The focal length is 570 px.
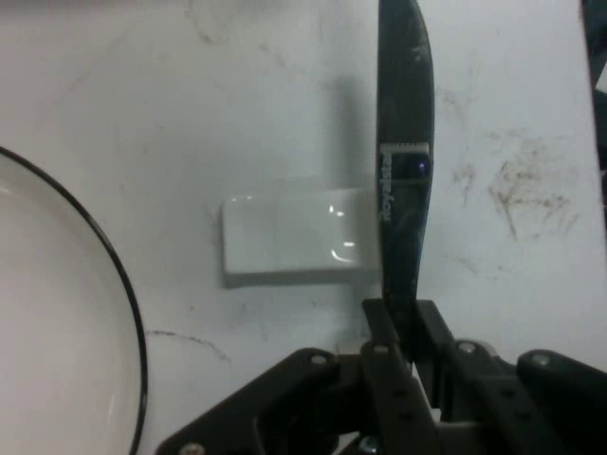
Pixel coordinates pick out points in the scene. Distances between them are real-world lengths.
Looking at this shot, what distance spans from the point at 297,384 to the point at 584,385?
0.06 metres

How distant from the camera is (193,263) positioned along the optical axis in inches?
8.85

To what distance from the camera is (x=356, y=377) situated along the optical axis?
134mm

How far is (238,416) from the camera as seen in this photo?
10.9 centimetres

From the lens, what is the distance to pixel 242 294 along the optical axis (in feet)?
0.74

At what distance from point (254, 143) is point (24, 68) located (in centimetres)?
9.4

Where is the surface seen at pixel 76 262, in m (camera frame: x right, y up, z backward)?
(-0.088, -0.014, -0.223)

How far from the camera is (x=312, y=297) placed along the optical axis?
0.23 meters

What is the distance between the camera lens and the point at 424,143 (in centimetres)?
17.2

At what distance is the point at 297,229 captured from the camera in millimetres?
209

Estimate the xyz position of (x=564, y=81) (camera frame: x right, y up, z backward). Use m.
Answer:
(0.100, 0.056, -0.223)

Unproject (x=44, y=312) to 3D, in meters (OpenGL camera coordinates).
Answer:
(-0.100, -0.033, -0.223)

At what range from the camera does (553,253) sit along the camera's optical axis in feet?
0.73

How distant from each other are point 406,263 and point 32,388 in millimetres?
152

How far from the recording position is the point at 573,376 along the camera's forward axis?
0.409 feet

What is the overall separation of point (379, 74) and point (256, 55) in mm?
69

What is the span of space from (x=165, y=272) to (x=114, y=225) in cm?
2.7

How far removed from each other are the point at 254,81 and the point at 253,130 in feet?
0.06
